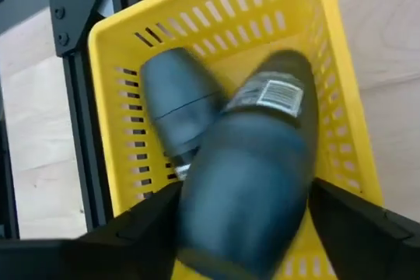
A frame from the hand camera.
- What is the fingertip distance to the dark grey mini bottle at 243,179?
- I'd put it at 3.5 cm.
